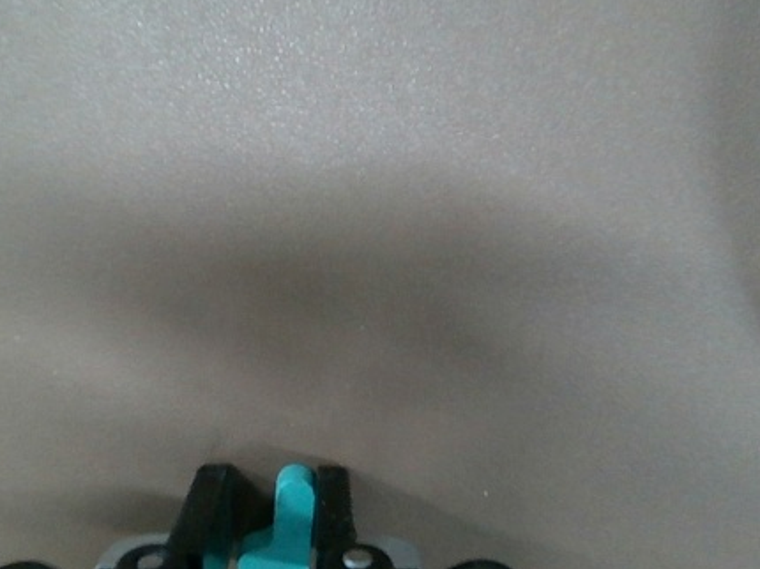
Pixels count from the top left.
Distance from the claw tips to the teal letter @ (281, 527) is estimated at 1.6 centimeters.
